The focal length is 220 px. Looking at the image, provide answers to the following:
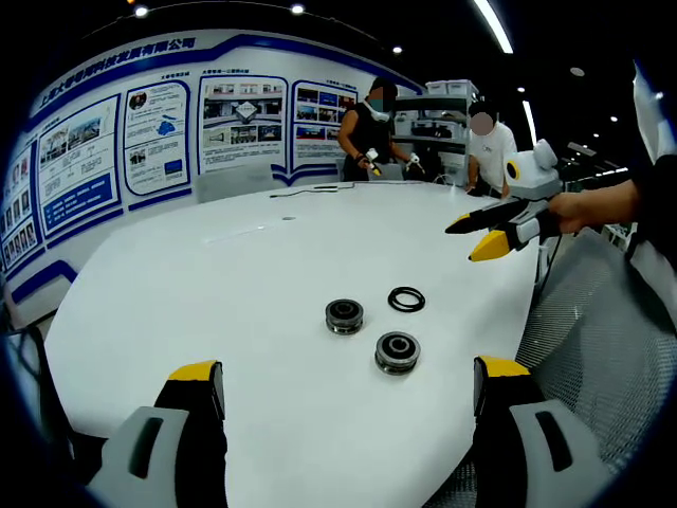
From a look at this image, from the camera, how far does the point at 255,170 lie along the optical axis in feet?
3.486

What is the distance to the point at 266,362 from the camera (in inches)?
7.44

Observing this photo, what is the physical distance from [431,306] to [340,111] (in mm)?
2798

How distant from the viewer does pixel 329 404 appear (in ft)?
0.505

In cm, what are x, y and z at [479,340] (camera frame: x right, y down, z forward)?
(15.5, 9.3, 21.2)

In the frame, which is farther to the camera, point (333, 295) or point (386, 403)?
point (333, 295)

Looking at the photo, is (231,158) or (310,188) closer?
(310,188)

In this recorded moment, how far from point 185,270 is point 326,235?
308 mm

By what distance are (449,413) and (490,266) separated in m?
0.333

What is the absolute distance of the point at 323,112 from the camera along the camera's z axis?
7.255ft

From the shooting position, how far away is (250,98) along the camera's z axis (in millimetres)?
1638

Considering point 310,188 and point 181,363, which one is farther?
point 310,188

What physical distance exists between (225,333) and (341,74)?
118.78 inches

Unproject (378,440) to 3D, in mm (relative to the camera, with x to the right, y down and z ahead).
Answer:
(24, 134, 124)

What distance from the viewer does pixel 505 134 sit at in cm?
100.3

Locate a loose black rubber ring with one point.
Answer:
(404, 300)

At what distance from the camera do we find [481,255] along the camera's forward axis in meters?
0.212

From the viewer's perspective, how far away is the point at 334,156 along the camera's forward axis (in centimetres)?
257.8
